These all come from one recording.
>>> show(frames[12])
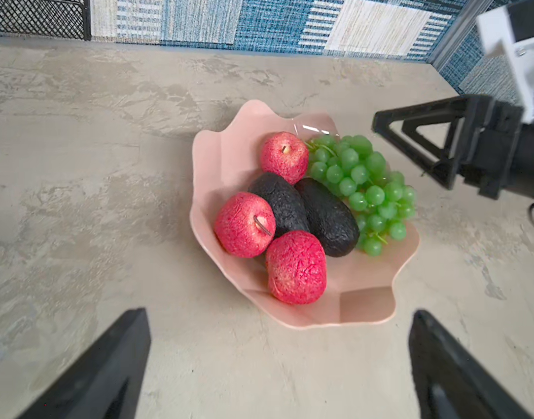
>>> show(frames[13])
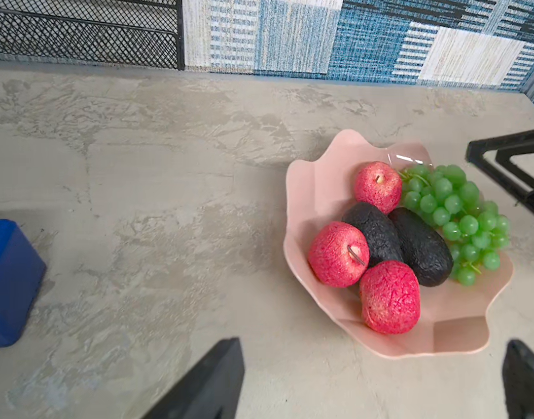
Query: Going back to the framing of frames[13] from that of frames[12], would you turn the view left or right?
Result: left
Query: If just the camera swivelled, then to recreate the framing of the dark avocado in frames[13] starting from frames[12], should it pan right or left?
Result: left
